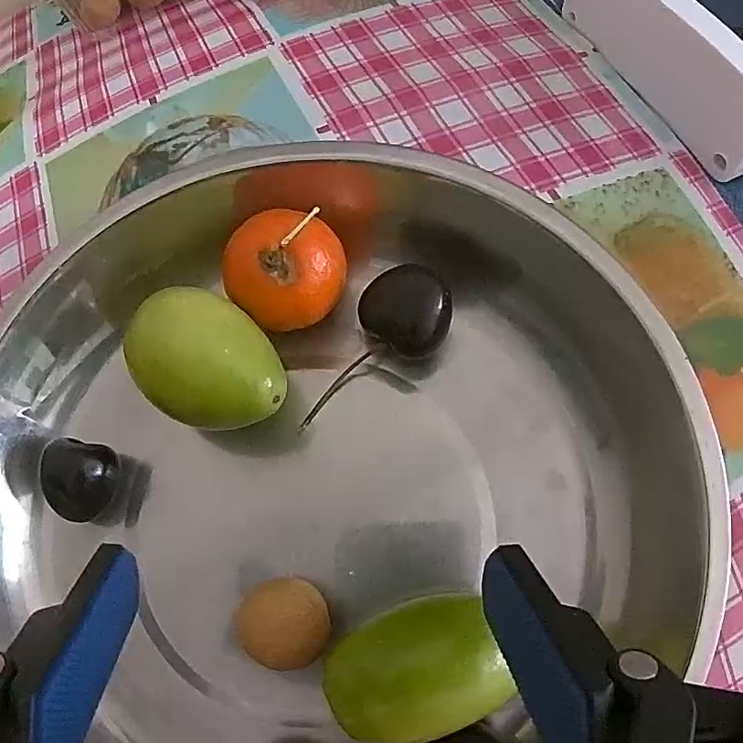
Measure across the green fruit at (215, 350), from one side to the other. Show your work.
True span ≈ 3.6 cm
Opposite edges: (158, 408), (249, 317)
Apparent span = sqrt((249 - 158)^2 + (408 - 317)^2) = 129 px
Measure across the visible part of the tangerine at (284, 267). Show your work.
True span ≈ 3.7 cm
Opposite edges: (239, 225), (330, 310)
Apparent span = sqrt((330 - 239)^2 + (310 - 225)^2) = 125 px
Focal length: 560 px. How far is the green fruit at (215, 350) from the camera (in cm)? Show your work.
Depth = focal length * true span / apparent span = 560 * 3.6 / 129 = 15.6 cm
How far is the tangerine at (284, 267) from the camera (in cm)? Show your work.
Depth = focal length * true span / apparent span = 560 * 3.7 / 125 = 16.6 cm
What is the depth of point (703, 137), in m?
0.166
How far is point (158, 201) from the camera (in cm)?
16.7
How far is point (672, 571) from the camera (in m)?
0.120
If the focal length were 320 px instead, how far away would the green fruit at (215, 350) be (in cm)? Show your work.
Depth = focal length * true span / apparent span = 320 * 3.6 / 129 = 8.9 cm
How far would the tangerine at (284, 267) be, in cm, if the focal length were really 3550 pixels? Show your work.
Depth = focal length * true span / apparent span = 3550 * 3.7 / 125 = 105.1 cm
